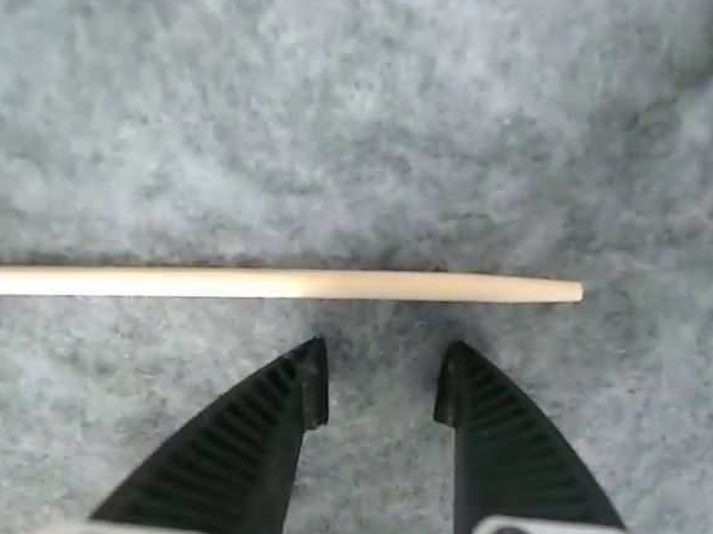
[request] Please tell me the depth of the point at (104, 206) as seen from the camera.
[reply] The camera is 10.8 centimeters from the point at (104, 206).
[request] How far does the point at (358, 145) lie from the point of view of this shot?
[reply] Estimated at 10.4 centimeters.
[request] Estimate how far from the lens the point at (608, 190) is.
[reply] The depth is 10.8 centimeters.
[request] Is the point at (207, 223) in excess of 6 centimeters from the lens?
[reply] yep
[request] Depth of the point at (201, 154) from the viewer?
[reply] 10.4 centimeters from the camera.
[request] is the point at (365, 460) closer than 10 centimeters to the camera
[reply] nope
